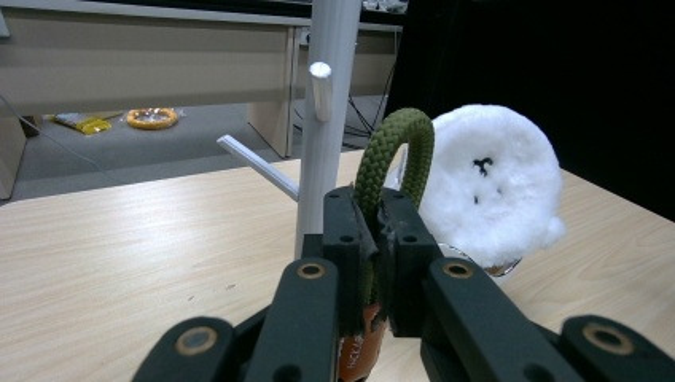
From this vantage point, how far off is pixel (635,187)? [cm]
96.2 cm
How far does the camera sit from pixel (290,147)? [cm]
180.2 cm
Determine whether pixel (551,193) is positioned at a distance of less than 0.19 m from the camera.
No
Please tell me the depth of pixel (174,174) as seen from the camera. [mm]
1551 mm
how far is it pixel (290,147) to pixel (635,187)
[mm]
1387 mm
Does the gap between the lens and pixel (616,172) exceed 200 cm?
No
